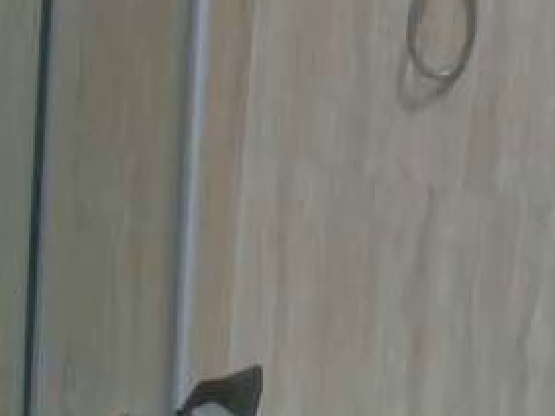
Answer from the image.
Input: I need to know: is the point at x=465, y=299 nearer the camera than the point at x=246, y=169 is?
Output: Yes
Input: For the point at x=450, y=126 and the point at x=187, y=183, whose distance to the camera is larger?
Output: The point at x=450, y=126
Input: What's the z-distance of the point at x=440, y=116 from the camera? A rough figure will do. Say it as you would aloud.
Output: One hundred ten centimetres
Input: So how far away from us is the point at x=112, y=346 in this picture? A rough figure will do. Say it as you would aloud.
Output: One hundred five centimetres
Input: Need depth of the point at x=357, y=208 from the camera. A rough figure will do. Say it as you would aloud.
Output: One hundred eighteen centimetres
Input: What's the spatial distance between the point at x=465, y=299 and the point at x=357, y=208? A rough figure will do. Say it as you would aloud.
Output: Twenty-three centimetres
